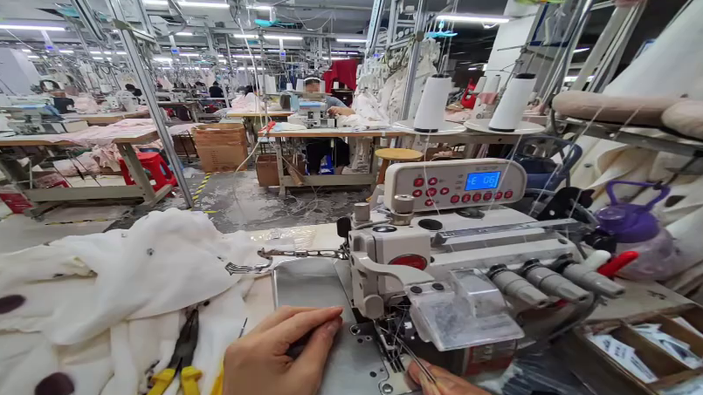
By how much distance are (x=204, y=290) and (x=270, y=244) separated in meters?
0.20

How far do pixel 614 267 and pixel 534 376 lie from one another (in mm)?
189

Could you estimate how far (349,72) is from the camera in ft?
10.39

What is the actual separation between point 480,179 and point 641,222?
1.008 ft

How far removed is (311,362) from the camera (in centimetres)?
19.4

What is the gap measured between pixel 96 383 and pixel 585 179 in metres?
0.93

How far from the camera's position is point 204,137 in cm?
304.4

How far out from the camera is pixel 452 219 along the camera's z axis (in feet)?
0.94

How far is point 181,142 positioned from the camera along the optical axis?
11.582 ft

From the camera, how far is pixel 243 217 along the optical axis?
6.883ft

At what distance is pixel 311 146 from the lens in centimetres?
236.9

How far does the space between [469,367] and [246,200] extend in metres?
2.37

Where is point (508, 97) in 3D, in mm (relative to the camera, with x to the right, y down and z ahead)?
(260, -222, 490)

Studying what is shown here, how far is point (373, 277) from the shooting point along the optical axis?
20.8 cm

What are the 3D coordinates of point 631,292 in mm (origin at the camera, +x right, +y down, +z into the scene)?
(438, 201, 454)

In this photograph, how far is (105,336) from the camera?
27.1cm

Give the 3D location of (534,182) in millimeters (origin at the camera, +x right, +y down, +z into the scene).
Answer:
(284, -29, 453)
